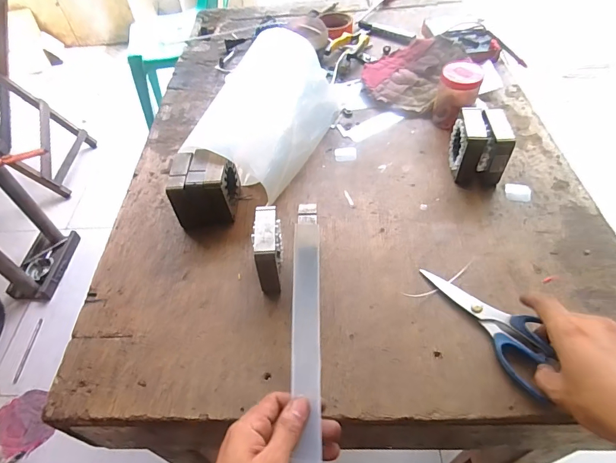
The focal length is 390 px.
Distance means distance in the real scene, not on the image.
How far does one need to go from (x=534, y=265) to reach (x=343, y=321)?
0.235 meters

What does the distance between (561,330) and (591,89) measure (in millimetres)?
2259

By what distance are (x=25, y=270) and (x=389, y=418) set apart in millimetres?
1379

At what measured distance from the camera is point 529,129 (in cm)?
63.7

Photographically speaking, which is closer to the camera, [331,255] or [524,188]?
[331,255]

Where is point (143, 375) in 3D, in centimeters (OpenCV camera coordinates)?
(-17.5, 15.4, 40.7)

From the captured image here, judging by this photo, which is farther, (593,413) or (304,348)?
(304,348)

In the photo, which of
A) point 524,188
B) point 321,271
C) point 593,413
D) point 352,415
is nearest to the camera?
point 593,413

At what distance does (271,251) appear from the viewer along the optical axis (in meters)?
0.409

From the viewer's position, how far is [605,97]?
6.520ft

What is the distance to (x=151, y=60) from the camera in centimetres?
137.4

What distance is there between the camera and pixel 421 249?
0.493 metres

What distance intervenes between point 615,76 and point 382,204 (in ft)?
7.162

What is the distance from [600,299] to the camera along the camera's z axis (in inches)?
17.21

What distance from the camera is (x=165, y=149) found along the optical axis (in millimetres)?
643

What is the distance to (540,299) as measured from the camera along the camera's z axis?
14.14 inches

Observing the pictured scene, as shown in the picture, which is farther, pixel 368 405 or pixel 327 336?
pixel 327 336

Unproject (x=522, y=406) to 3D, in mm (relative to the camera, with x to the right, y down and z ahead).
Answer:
(197, 162, 367)

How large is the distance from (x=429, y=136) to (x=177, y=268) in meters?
0.429

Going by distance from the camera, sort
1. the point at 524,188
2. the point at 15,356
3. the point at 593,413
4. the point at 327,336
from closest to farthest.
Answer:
the point at 593,413 → the point at 327,336 → the point at 524,188 → the point at 15,356

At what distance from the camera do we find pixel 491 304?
0.439 metres

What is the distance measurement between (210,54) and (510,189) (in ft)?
2.149

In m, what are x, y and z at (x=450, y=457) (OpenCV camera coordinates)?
(0.323, 0.515, 0.896)
